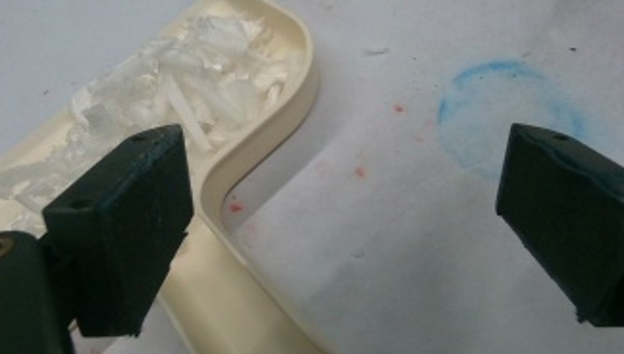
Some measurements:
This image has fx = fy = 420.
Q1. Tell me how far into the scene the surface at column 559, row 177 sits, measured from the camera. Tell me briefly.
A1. Looks like 78 mm.

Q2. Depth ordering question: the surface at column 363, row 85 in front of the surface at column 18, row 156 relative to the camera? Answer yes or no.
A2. yes

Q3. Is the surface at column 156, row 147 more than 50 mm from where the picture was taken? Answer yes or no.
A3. yes

